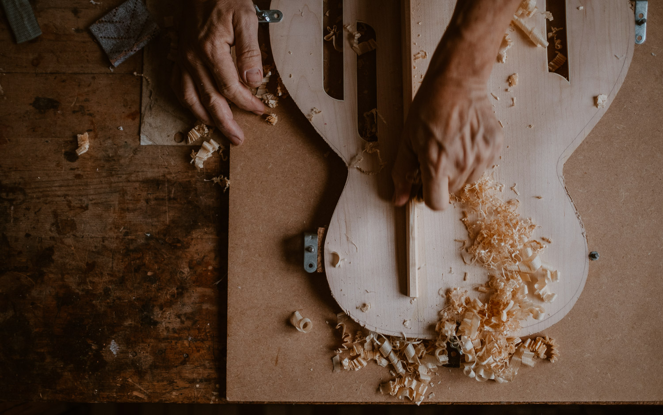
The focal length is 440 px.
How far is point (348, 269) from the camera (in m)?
0.466
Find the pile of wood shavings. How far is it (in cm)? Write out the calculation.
Position in the image: (465, 312)
Endpoints: (394, 396), (535, 226)
Size in pixels = √((535 − 394)² + (396 − 226)²) = 221 px
Real size ≈ 23.0 cm
Distance from the camera = focal length × real size ÷ size in pixels = 440 × 23.0 ÷ 221 = 45.8 cm
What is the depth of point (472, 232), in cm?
46.2
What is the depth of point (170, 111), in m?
0.512
